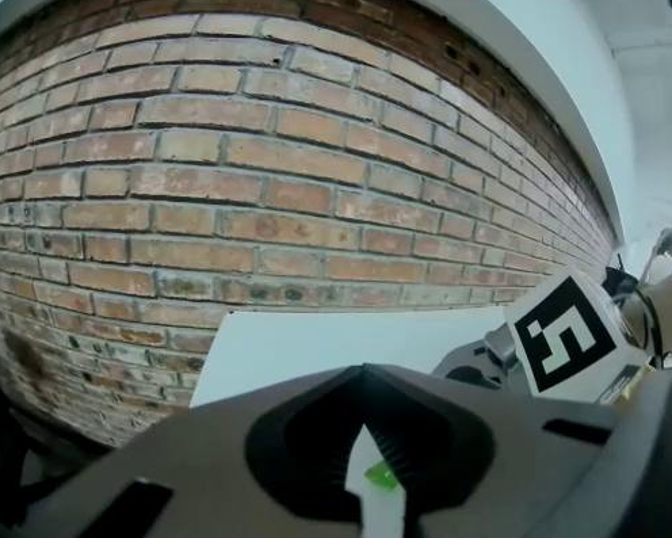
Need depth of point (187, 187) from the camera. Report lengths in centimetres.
Roughly 28.2 cm.
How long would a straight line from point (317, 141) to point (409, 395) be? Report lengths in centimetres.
Roughly 35.8 cm.
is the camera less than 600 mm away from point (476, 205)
Yes.
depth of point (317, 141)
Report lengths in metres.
Roughly 0.307 m.
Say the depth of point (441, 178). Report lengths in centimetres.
Roughly 37.7 cm.
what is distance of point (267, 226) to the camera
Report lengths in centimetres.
Roughly 33.3 cm.
